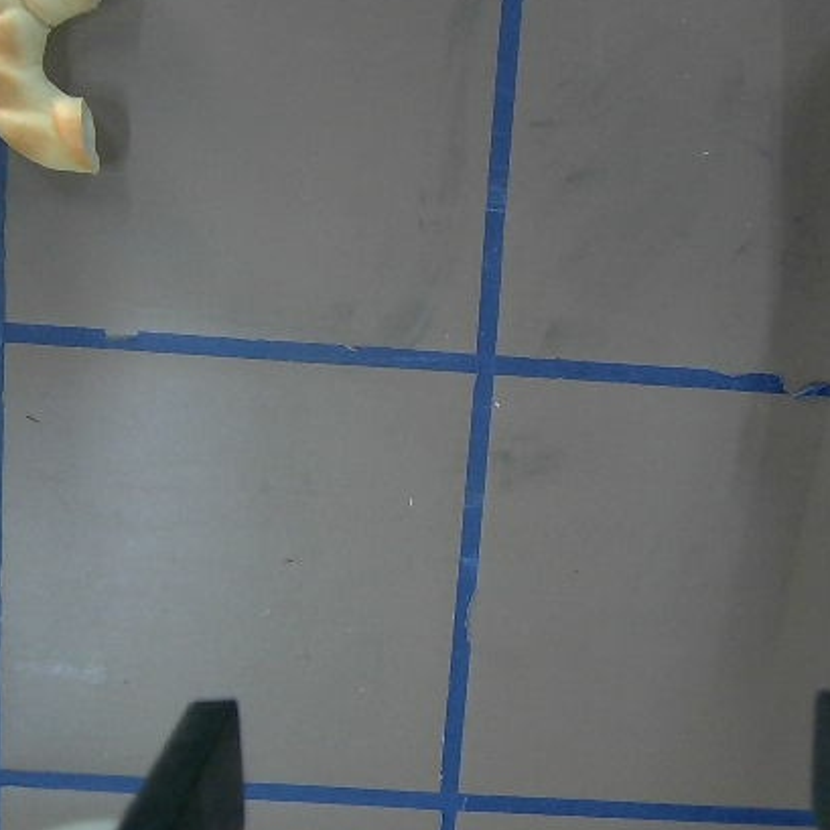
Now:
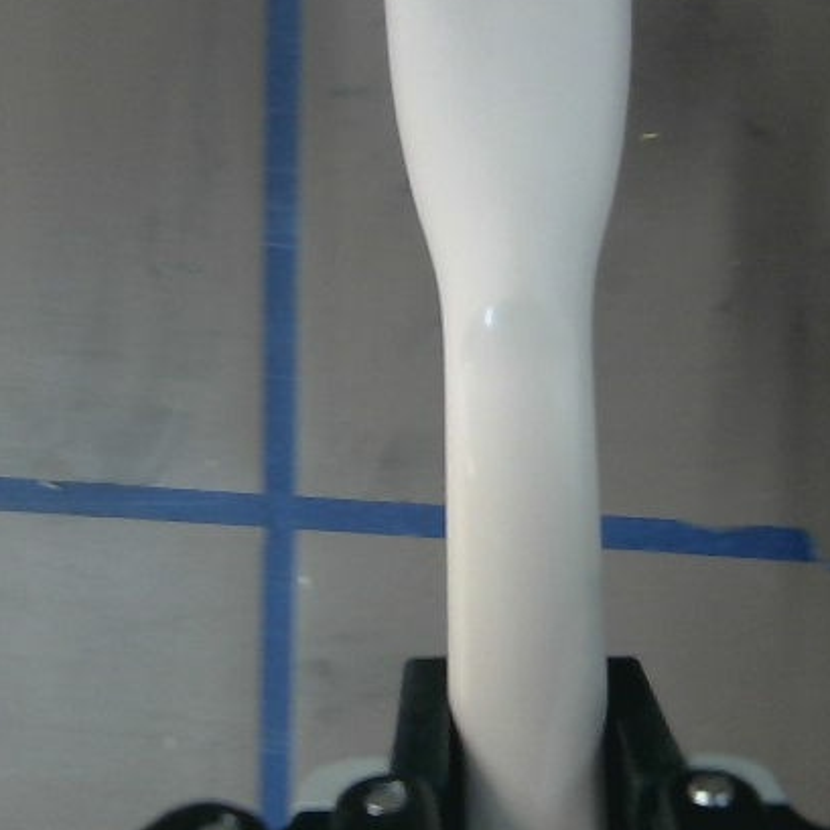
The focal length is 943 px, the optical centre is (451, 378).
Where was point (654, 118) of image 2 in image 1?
[704, 144]
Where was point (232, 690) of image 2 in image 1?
[452, 470]
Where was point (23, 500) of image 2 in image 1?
[333, 356]
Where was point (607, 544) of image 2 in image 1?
[670, 384]
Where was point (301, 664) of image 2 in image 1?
[493, 454]
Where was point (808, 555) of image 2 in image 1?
[781, 389]
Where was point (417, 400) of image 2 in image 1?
[567, 300]
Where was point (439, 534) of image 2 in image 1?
[576, 377]
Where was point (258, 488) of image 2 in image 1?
[473, 350]
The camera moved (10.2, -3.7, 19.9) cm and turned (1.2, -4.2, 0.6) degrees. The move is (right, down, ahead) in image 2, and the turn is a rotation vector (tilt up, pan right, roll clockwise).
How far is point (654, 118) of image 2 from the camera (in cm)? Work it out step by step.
Match in image 1: (704, 144)
Lens distortion: small
Corrected for the turn = (704, 144) rotated by (-1.2, 4.2, -0.6) degrees = (776, 157)
Disparity in x = 776 - 654 = 122 px
Pixels from centre = 776 - 451 = 325 px
Depth = (focal length * move right - pixels from centre * move ahead) / disparity = (943 * 10.2 - 325 * 19.9) / 122 = (9618.6 - 6467.5) / 122 = 3151.1 / 122 = 25.8 cm
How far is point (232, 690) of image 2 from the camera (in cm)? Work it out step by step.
Match in image 1: (452, 470)
Lens distortion: small
Corrected for the turn = (452, 470) rotated by (-1.2, 4.2, -0.6) degrees = (522, 490)
Disparity in x = 522 - 232 = 290 px
Pixels from centre = 522 - 451 = 71 px
Depth = (focal length * move right - pixels from centre * move ahead) / disparity = (943 * 10.2 - 71 * 19.9) / 290 = (9618.6 - 1412.9) / 290 = 8205.7 / 290 = 28.3 cm
